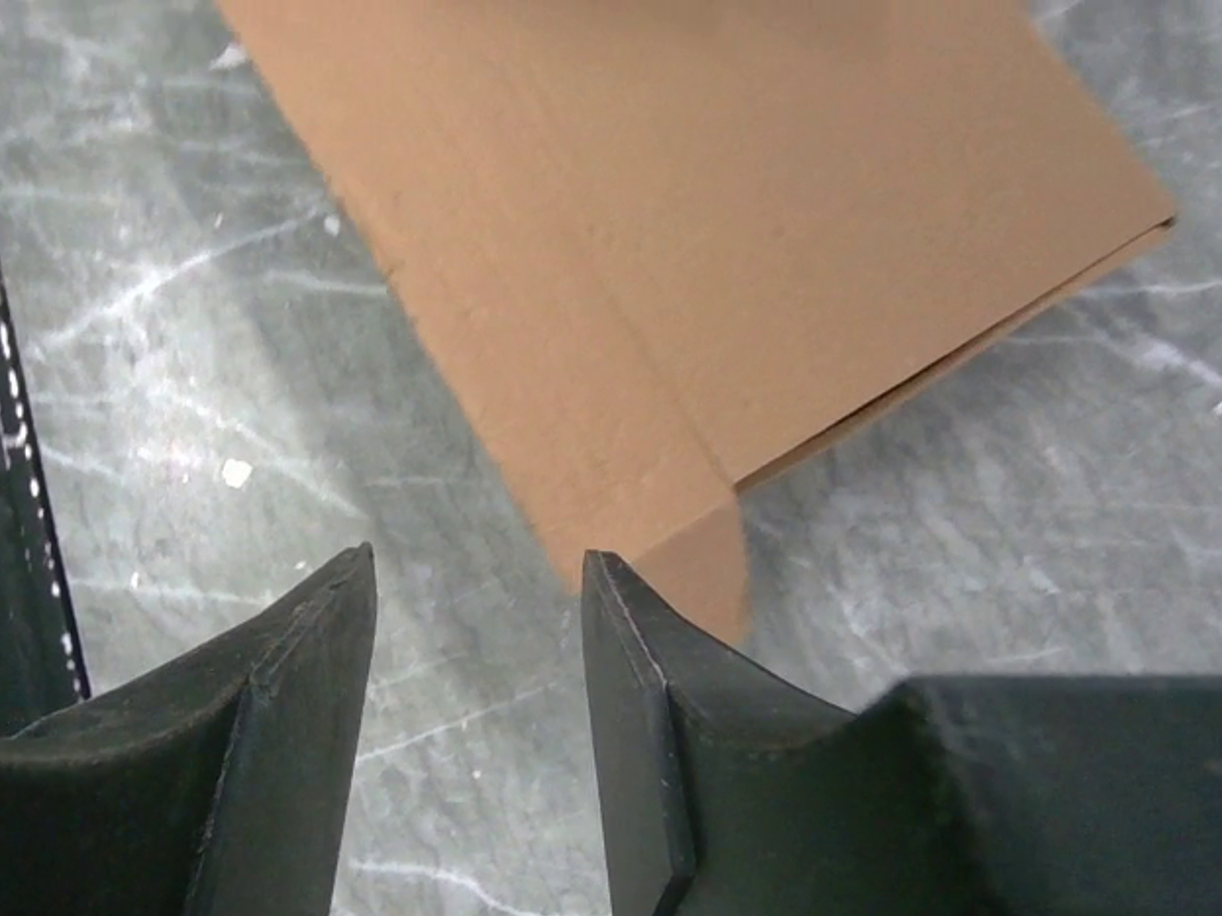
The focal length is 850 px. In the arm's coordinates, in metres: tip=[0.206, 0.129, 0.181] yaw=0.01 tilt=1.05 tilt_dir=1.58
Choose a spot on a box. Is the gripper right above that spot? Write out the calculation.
Box: at (718, 206)
Going straight down, the gripper lands at: (502, 597)
Error right in the picture: about 0.071 m
Error up in the picture: about 0.123 m
Picture right, in the arm's axes = (cos(yaw), sin(yaw)) = (cos(0.01), sin(0.01)) = (1.000, 0.010)
Picture up, in the arm's axes = (-sin(yaw), cos(yaw)) = (-0.010, 1.000)
Move = error right * picture right + error up * picture up = 0.071 * (1.000, 0.010) + 0.123 * (-0.010, 1.000) = (0.070, 0.124) m
New position = tip + move = (0.206, 0.129) + (0.070, 0.124) = (0.276, 0.253) m
Length of the move = sqrt(0.070^2 + 0.124^2) = 0.142 m
Lined up (within 0.02 m)? 0.142 >= 0.02, so no
